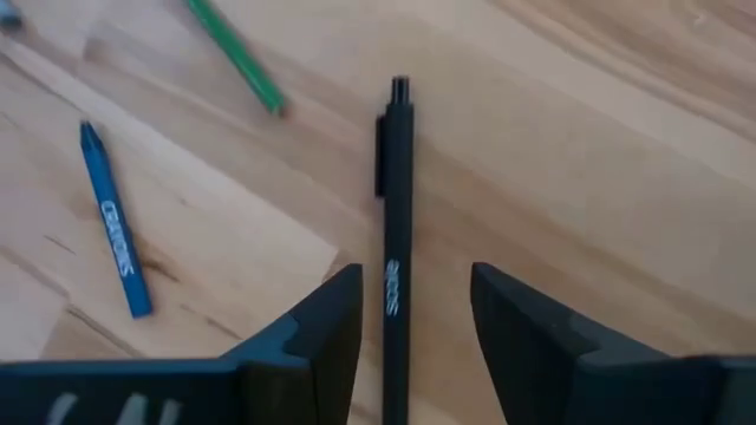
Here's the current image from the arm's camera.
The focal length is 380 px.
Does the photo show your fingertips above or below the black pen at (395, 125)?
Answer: below
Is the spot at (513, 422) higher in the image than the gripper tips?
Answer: no
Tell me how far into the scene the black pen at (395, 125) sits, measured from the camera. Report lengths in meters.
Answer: 0.135
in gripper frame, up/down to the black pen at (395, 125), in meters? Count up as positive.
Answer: 0.037
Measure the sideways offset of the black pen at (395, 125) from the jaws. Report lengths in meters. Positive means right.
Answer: -0.007
